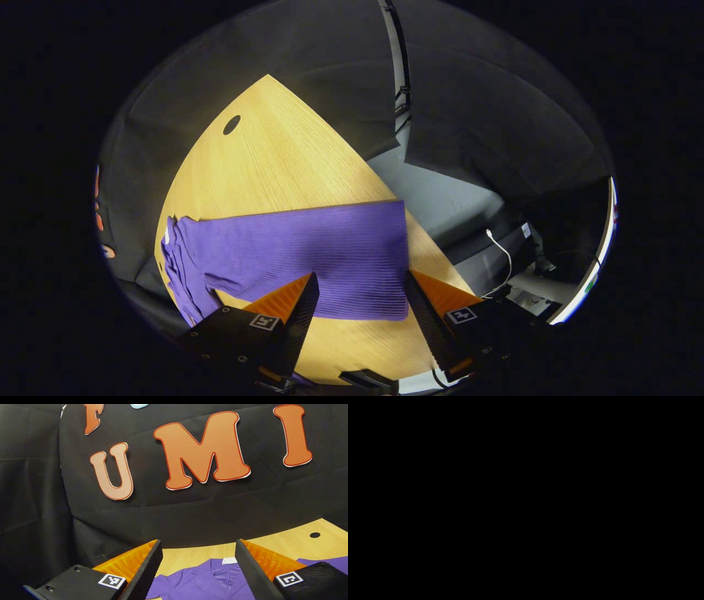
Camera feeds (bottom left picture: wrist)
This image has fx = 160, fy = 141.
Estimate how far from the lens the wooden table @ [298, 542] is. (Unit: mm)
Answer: 517 millimeters.
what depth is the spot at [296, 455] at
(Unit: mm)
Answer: The depth is 468 millimeters.
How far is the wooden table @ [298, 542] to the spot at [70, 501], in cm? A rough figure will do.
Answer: 144 centimeters or so.
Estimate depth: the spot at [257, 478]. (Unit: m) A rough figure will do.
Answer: It's 0.58 meters away.
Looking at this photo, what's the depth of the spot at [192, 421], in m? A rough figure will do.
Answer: Approximately 0.56 meters.
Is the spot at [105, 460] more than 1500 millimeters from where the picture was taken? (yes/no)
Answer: No
